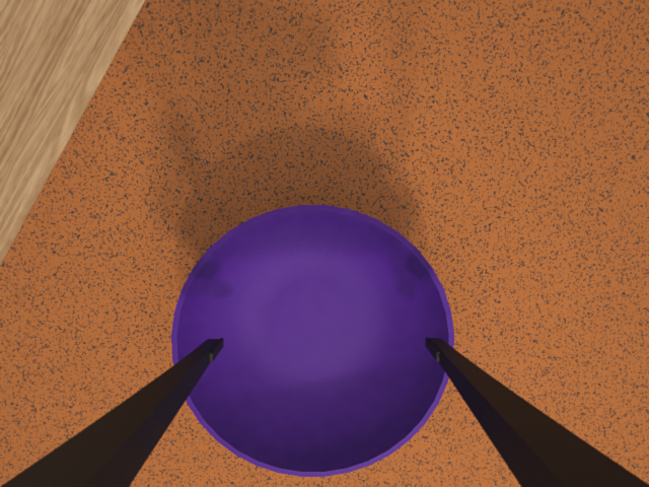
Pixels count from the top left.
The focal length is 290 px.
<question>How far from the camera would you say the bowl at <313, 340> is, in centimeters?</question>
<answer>19.3 centimeters.</answer>
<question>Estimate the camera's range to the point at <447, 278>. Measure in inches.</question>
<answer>7.6 inches.</answer>
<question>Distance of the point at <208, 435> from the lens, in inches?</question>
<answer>8.0 inches.</answer>
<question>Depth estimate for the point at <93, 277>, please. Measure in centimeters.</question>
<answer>19.2 centimeters.</answer>
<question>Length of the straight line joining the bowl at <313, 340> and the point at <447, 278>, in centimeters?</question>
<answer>9.8 centimeters.</answer>
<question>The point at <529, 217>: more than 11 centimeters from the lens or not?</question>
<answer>Yes.</answer>
